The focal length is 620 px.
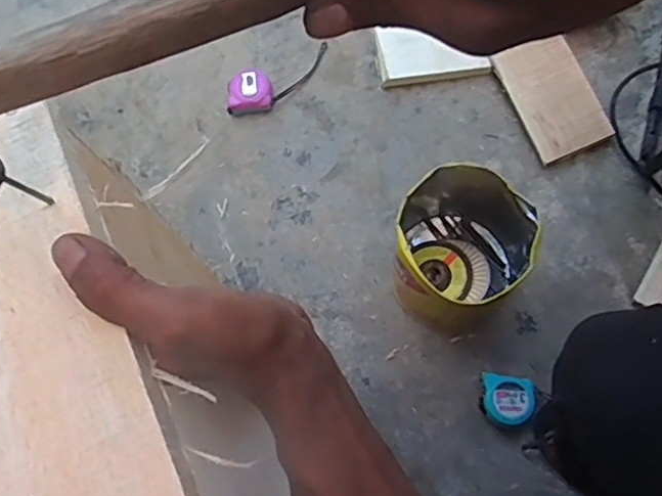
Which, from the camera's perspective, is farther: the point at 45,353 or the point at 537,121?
the point at 537,121

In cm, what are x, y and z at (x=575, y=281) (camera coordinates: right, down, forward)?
(30.2, 4.2, 75.6)

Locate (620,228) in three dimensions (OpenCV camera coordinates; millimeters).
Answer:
(368, -25, 774)

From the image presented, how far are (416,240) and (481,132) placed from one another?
0.566 ft

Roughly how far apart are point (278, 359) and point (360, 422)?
6.2 centimetres

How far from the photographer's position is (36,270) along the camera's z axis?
0.29 meters

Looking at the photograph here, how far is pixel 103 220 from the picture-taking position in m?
0.32

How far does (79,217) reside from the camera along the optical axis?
11.60 inches

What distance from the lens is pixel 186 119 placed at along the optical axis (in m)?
0.87

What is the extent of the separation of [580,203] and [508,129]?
0.14 m

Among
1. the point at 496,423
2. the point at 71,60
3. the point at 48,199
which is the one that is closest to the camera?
the point at 71,60

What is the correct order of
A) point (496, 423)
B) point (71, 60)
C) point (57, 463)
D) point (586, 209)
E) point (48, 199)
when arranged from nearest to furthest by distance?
point (71, 60) < point (57, 463) < point (48, 199) < point (496, 423) < point (586, 209)

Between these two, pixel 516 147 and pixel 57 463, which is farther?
pixel 516 147

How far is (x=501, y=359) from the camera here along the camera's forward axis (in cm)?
73.5

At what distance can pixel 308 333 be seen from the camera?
318 millimetres

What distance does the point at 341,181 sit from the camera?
823 mm

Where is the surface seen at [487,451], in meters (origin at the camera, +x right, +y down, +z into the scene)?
(0.178, 0.232, 0.705)

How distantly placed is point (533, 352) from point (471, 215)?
0.599 feet

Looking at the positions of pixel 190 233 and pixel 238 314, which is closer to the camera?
pixel 238 314

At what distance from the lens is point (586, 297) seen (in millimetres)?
745

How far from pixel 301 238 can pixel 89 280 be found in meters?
0.54

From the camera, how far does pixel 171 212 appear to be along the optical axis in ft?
2.71

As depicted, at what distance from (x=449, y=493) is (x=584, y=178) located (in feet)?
1.40
